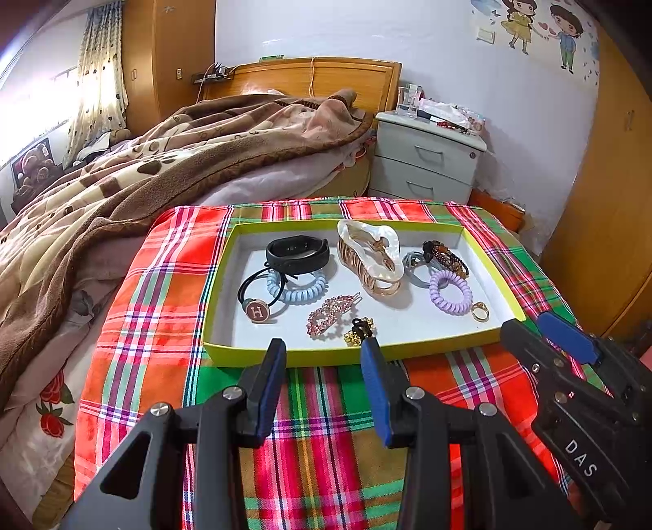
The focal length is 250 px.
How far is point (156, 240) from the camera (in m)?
0.28
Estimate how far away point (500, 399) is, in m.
0.16
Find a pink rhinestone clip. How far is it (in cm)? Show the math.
Pixel: (328, 316)
Opposite edges: (307, 332), (349, 294)
Apparent span = √((349 - 307)² + (332 - 294)²) = 57 px
Real span ≈ 5.0 cm
Depth = focal length · real span / apparent span = 250 · 5.0 / 57 = 21.9 cm
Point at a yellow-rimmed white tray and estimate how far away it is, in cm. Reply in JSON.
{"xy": [294, 356], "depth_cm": 16.2}
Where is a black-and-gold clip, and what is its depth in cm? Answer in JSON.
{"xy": [359, 330], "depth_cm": 18.8}
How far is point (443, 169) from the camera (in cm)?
74.1
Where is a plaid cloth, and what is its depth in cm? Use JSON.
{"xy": [326, 448], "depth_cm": 13.8}
